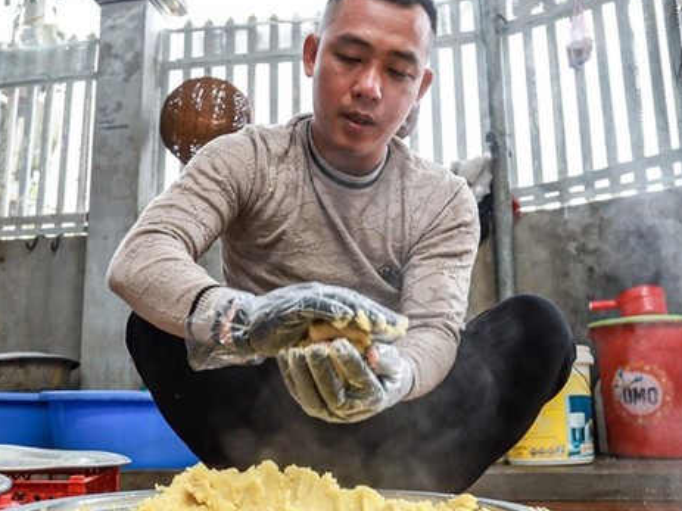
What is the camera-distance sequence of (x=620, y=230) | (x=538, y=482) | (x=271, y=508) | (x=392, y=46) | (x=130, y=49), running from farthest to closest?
(x=130, y=49) → (x=620, y=230) → (x=538, y=482) → (x=392, y=46) → (x=271, y=508)

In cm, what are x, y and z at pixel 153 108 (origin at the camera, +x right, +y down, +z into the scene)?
(-117, -92, 448)

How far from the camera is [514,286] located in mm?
3875

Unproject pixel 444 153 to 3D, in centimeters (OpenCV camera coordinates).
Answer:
(60, -59, 428)

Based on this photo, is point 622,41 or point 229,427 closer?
point 229,427

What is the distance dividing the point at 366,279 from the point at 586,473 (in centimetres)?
162

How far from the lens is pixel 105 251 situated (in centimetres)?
414

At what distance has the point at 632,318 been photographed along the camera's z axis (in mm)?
3081

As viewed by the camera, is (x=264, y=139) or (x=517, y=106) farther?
(x=517, y=106)

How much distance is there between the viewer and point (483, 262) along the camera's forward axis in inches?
156

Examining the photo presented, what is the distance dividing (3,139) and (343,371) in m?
4.29

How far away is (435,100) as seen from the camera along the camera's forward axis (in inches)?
169

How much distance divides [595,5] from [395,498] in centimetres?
342

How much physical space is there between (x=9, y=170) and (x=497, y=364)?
12.3 feet

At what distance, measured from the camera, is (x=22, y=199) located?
175 inches

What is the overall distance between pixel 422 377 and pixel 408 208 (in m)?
0.46

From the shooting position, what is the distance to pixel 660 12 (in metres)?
3.69

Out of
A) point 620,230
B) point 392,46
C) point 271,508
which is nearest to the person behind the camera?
point 271,508

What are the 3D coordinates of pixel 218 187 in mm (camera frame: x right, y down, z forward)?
(-266, -147, 1574)

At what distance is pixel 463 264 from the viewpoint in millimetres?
1766

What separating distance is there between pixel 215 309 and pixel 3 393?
2369 millimetres

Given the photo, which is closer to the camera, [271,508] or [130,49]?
[271,508]

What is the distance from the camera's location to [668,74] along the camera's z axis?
365 centimetres
